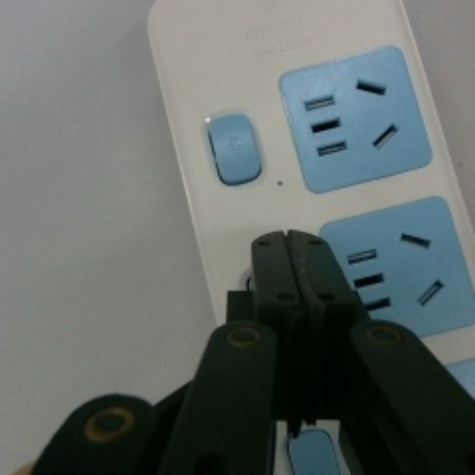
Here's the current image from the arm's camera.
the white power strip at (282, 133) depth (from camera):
5 in
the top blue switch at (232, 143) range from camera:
5 in
